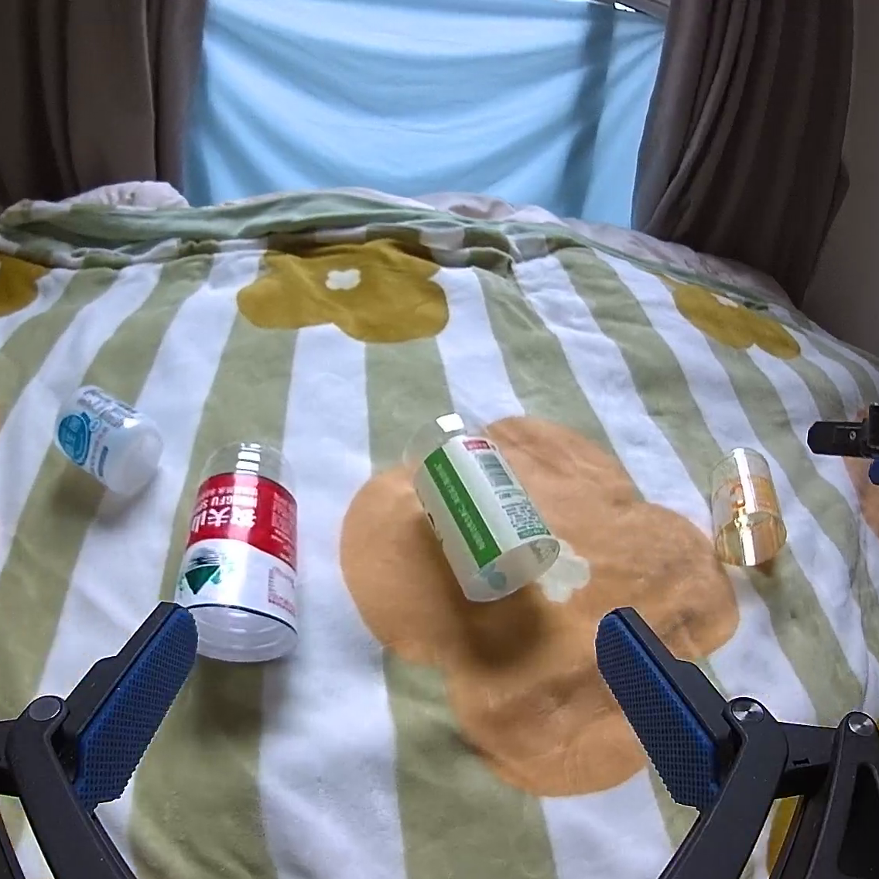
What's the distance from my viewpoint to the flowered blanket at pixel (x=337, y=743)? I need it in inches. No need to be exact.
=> Around 8 in.
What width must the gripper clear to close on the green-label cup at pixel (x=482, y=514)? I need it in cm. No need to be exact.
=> It measures about 6 cm.
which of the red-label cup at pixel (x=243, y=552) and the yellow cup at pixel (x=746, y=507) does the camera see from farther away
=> The yellow cup is the more distant one.
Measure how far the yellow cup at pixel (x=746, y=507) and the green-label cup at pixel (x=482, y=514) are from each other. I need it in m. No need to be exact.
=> About 0.21 m, straight-line.
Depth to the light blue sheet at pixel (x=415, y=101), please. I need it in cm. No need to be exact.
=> Somewhere near 83 cm.
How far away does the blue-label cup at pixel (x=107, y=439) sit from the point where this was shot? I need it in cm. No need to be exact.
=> The depth is 29 cm.
